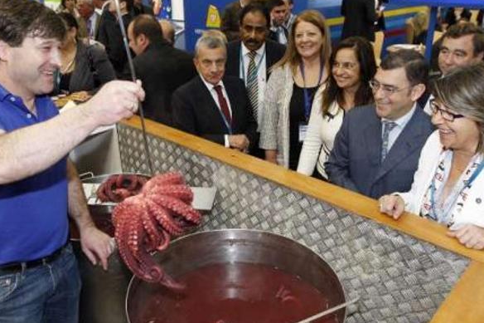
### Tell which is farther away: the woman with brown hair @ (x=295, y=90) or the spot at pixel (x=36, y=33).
The woman with brown hair @ (x=295, y=90)

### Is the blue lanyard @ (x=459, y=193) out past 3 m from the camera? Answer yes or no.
No

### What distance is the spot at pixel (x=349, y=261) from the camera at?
1.53 m

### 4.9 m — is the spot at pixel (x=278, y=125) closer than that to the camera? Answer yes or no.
Yes

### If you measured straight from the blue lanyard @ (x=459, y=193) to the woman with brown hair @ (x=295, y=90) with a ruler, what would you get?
1.13 m

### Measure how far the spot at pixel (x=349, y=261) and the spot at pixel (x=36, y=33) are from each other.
1.06 m

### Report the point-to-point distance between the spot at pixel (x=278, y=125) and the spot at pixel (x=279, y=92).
0.16 m

